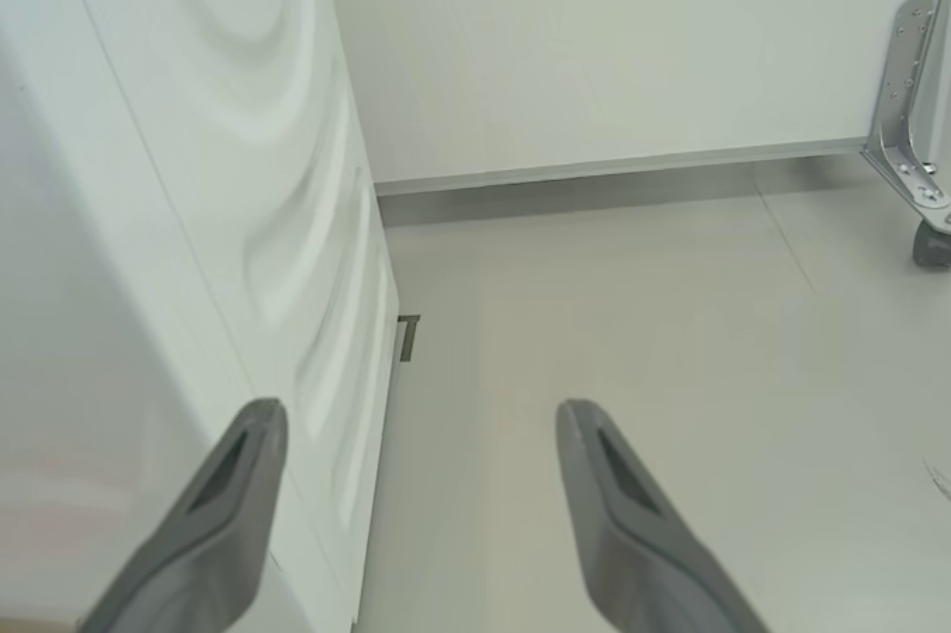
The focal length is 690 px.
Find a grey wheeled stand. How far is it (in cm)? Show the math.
Location: (947, 222)
Endpoints: (890, 37), (934, 267)
Size in pixels = √((934 − 890)² + (267 − 37)²) = 234 px
Real size ≈ 26.4 cm
Depth = focal length × real size / size in pixels = 690 × 26.4 / 234 = 77.8 cm
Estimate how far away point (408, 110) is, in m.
0.845
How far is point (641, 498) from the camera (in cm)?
9.3
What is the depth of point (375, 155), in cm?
88.6
